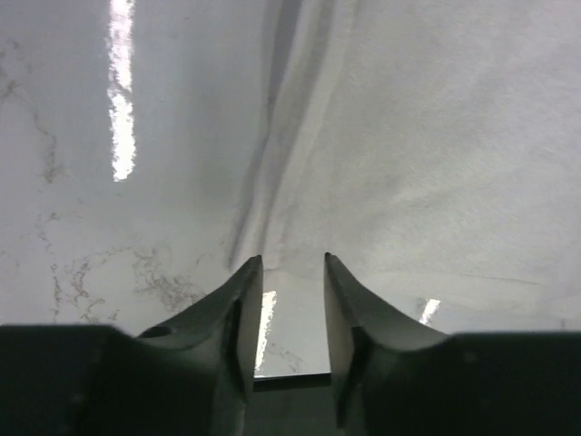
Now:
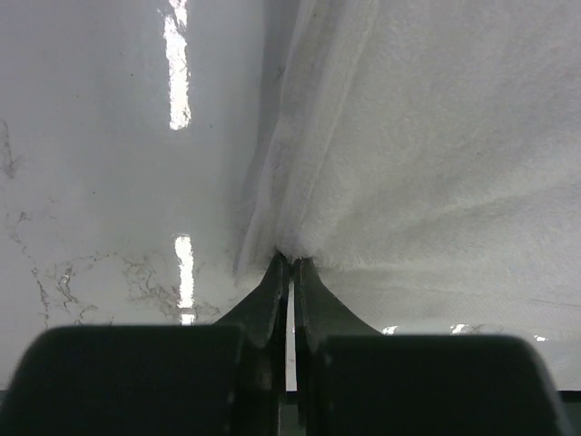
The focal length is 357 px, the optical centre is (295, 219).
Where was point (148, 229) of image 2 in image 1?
[159, 225]
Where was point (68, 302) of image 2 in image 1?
[79, 297]
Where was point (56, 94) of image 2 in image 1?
[100, 114]
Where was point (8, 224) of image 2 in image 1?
[38, 224]
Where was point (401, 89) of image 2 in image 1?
[356, 115]
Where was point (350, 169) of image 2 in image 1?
[321, 173]
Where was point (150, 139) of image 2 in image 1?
[169, 150]
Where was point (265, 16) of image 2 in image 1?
[262, 63]
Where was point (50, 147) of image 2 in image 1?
[87, 157]
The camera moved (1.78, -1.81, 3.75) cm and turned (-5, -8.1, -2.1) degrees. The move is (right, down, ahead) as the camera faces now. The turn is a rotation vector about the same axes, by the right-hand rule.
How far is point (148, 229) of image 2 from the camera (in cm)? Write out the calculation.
Same point in image 1: (159, 225)
Lens distortion: small
Corrected for the turn = (159, 225) rotated by (5, 8.1, 2.1) degrees = (214, 190)
Parallax in x = 214 - 148 = 66 px
Pixels from centre = 214 - 295 = -81 px
Depth = (focal length * move right - pixels from centre * move ahead) / parallax = (357 * 1.78 - (-81) * 3.75) / 66 = (635.46 - (-303.75)) / 66 = 939.21 / 66 = 14.2 cm
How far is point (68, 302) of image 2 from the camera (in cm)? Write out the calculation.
Same point in image 1: (79, 297)
Lens distortion: small
Corrected for the turn = (79, 297) rotated by (5, 8.1, 2.1) degrees = (143, 254)
Parallax in x = 143 - 68 = 75 px
Pixels from centre = 143 - 295 = -152 px
Depth = (focal length * move right - pixels from centre * move ahead) / parallax = (357 * 1.78 - (-152) * 3.75) / 75 = (635.46 - (-570)) / 75 = 1205.46 / 75 = 16.1 cm
